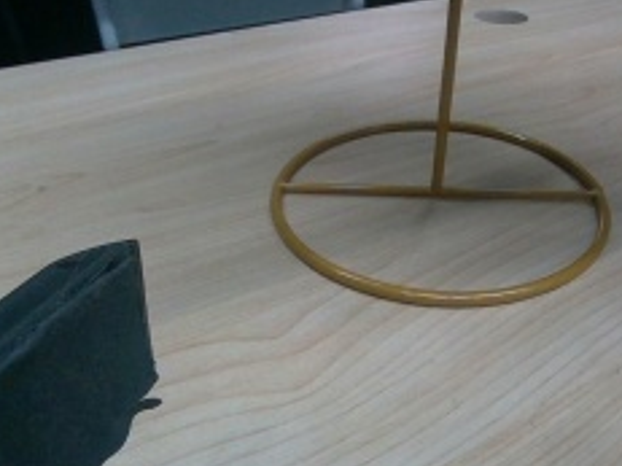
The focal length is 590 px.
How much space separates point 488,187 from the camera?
0.285 m

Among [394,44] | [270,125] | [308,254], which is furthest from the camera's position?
[394,44]

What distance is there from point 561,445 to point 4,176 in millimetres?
295

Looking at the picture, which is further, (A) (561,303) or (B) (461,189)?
(B) (461,189)

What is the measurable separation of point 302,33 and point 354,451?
415mm

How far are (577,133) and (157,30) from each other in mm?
1585

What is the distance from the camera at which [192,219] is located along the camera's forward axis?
0.911 ft

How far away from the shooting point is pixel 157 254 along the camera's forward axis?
0.257 meters

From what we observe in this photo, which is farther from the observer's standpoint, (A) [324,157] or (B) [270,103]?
(B) [270,103]

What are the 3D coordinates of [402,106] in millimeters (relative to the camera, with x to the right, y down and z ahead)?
(60, -81, 375)

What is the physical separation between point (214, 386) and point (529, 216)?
0.160 meters

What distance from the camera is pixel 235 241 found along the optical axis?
26.1cm

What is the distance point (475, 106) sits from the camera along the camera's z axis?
1.215 feet

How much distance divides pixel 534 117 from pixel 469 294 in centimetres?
18.5

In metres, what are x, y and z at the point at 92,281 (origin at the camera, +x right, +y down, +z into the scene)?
(-0.028, 0.006, 0.078)

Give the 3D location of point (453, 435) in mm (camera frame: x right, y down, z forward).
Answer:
(43, 61, 171)

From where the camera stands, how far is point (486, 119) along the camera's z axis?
35.2cm

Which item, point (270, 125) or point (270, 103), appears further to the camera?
point (270, 103)

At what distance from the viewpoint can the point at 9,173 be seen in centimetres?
32.2

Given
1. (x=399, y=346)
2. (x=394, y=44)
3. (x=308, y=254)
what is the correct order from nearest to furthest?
1. (x=399, y=346)
2. (x=308, y=254)
3. (x=394, y=44)

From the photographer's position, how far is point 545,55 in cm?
44.6

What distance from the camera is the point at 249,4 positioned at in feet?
5.901

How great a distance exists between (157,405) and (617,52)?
44.1cm
